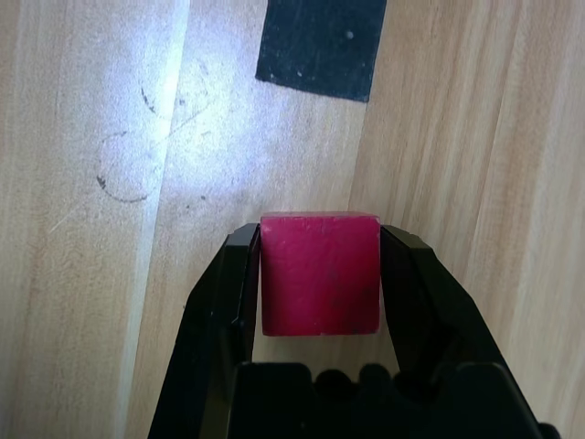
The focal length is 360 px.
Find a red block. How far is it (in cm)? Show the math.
Location: (320, 258)
Edges: (320, 213), (320, 334)
Span in pixels = 334 - 213 = 121 px
Real span ≈ 4.2 cm
Distance = focal length * real span / span in pixels = 360 * 4.2 / 121 = 12.5 cm
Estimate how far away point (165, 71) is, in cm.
15.6
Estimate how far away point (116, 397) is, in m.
0.154
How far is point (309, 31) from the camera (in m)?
0.155
